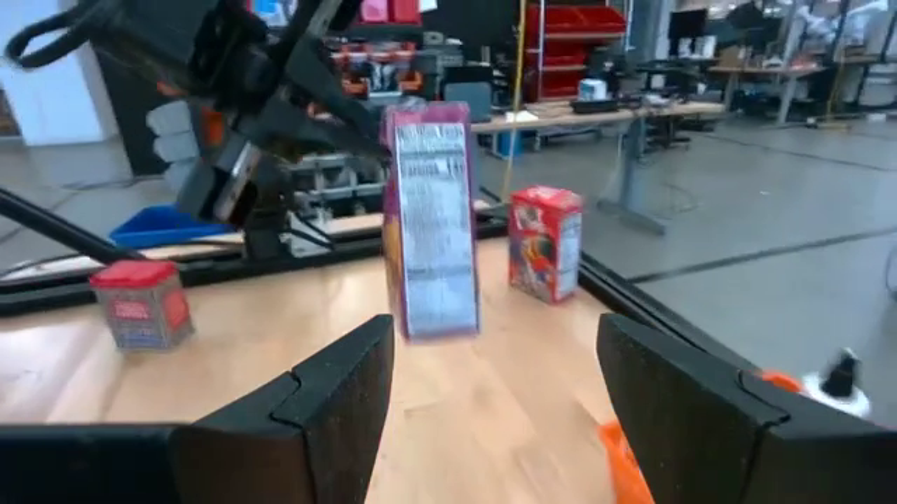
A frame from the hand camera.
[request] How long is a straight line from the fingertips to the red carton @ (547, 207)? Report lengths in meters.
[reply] 0.383 m
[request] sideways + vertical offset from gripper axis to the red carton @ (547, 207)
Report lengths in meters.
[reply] right by 0.090 m, then down by 0.065 m
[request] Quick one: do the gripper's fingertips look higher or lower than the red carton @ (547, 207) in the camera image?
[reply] lower
